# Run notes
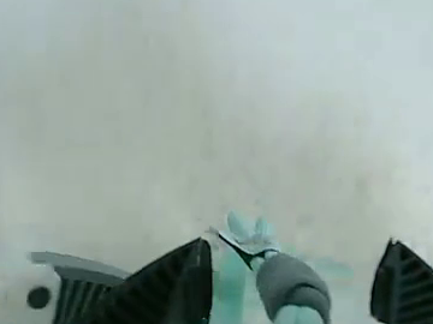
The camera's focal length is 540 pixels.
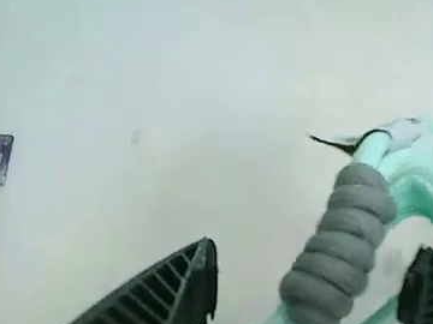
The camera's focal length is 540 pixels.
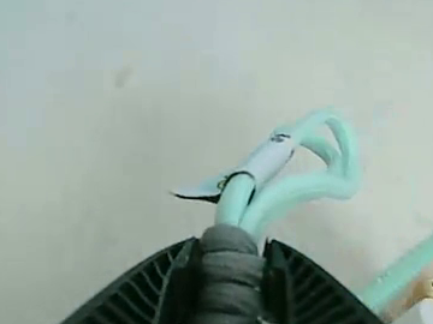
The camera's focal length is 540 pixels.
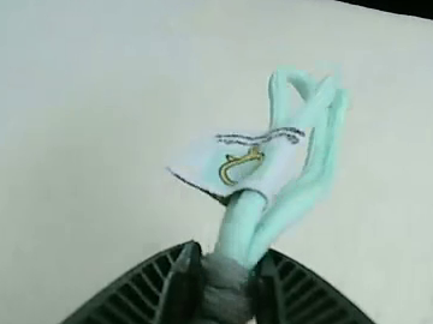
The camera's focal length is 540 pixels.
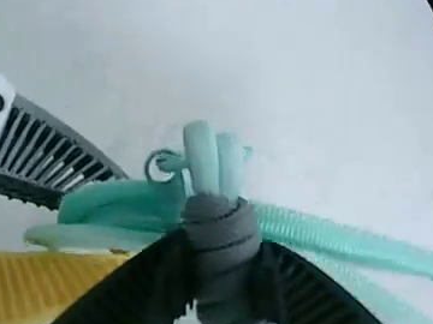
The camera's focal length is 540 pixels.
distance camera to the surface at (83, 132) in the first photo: 33.9 centimeters
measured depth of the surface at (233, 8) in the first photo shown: 35.5 centimeters
